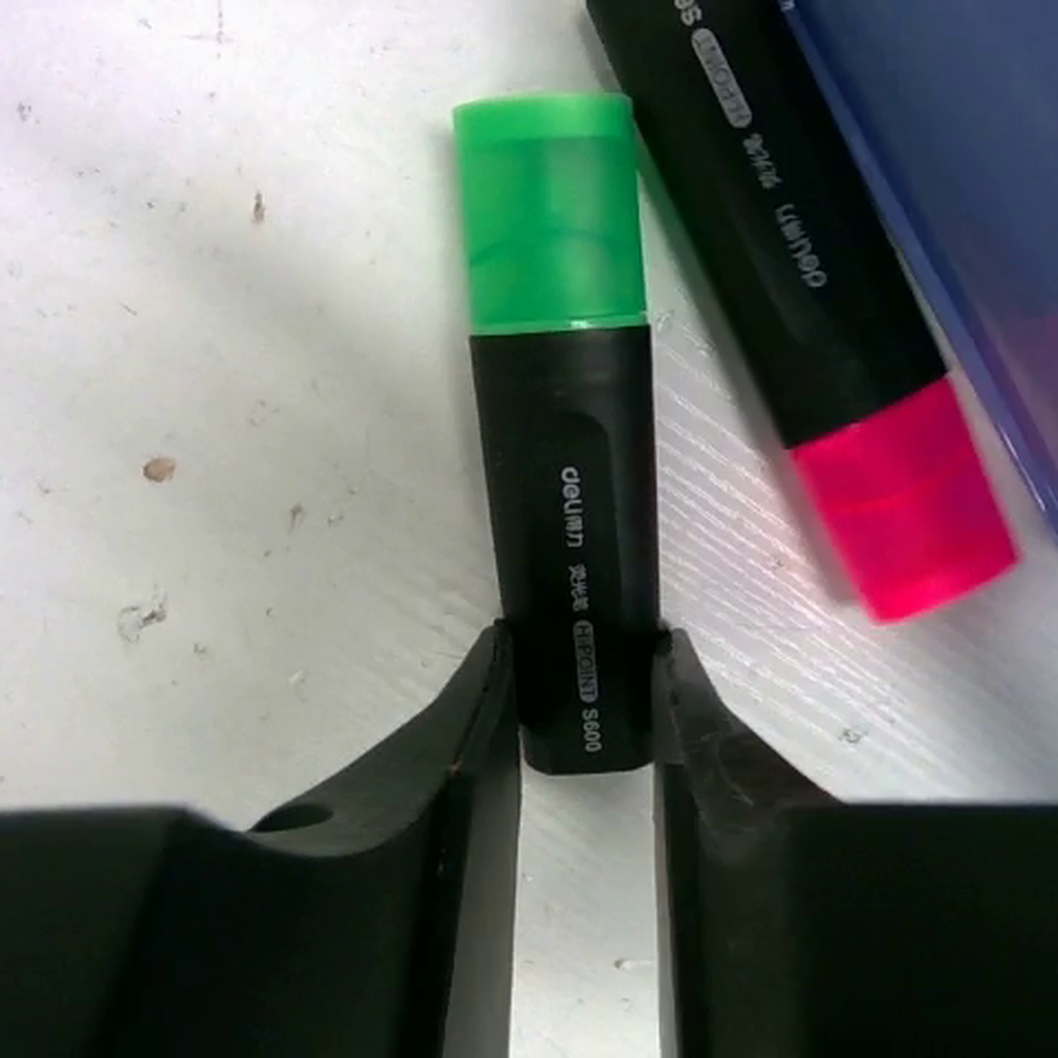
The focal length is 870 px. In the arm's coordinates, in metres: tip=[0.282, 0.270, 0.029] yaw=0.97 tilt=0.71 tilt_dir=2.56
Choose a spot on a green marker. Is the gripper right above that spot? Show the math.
Green marker: pixel (560, 336)
Spot straight below the gripper: (595, 648)
Error right in the picture ≈ -0.003 m
Error up in the picture ≈ 0.052 m
Picture right, in the arm's axes = (cos(yaw), sin(yaw)) = (cos(0.97), sin(0.97)) = (0.565, 0.825)
Picture up, in the arm's axes = (-sin(yaw), cos(yaw)) = (-0.825, 0.565)
Move = error right · picture right + error up · picture up = -0.003 · (0.565, 0.825) + 0.052 · (-0.825, 0.565) = (-0.045, 0.027) m
Goal = tip + move = (0.282, 0.270) + (-0.045, 0.027) = (0.237, 0.297) m
Distance to move = √((-0.045)² + 0.027²) = 0.052 m
Lined up (within 0.02 m)? 0.052 ≥ 0.02, so no
